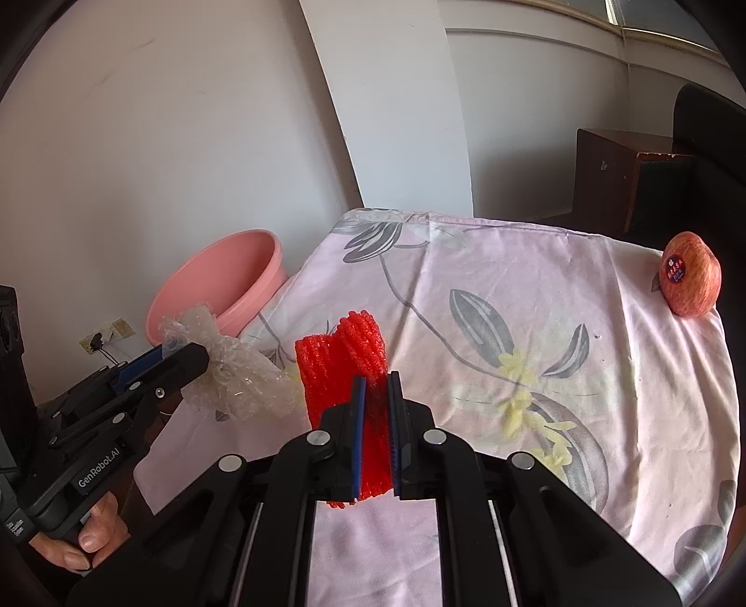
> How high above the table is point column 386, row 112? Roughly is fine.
0.12m
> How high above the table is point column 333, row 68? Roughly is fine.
0.24m
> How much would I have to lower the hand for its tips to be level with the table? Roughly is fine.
0.07m
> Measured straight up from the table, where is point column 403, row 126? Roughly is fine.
0.08m
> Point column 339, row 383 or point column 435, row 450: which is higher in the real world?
point column 435, row 450
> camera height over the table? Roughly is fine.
0.19m
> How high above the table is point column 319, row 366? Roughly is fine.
0.08m
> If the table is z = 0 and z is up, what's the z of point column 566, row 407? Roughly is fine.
0.00m
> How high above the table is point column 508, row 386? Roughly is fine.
0.00m
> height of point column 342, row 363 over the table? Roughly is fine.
0.08m
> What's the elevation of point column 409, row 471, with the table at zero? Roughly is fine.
0.11m
